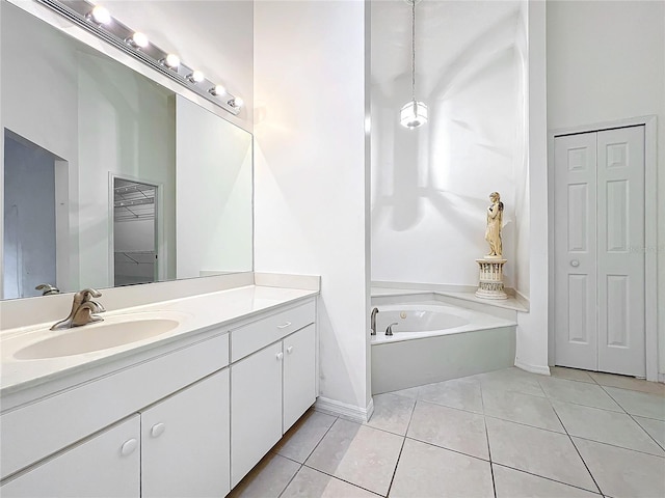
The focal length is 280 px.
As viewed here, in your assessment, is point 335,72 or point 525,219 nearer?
point 335,72

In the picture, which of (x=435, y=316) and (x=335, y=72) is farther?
(x=435, y=316)

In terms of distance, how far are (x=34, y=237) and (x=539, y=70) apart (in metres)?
3.48

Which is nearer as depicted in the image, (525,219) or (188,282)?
(188,282)

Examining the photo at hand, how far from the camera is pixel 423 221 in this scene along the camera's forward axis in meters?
3.51

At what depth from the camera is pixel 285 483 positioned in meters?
1.25

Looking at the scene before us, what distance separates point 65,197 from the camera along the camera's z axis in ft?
3.67

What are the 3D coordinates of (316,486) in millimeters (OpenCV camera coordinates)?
(-71, 1047, 1236)

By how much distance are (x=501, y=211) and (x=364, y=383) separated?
7.61ft

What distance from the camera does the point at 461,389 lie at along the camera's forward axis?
6.87ft

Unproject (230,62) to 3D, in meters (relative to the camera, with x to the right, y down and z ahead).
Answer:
(-0.67, -1.22, 1.84)

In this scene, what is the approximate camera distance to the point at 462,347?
7.50ft

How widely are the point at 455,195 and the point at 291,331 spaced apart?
275 centimetres

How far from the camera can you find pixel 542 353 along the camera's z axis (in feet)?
7.73

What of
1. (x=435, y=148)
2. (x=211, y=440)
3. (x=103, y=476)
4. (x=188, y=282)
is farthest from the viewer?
(x=435, y=148)

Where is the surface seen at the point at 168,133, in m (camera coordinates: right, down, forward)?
(-0.90, -0.63, 1.54)

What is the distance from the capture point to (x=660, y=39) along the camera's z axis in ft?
7.09

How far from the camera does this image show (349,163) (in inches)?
67.2

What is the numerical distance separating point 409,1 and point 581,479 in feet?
12.8

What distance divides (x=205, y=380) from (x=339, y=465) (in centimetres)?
84

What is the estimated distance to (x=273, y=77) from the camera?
1.95 meters

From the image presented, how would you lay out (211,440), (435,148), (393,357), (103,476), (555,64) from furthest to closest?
(435,148) → (555,64) → (393,357) → (211,440) → (103,476)

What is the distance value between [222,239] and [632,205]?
3154 mm
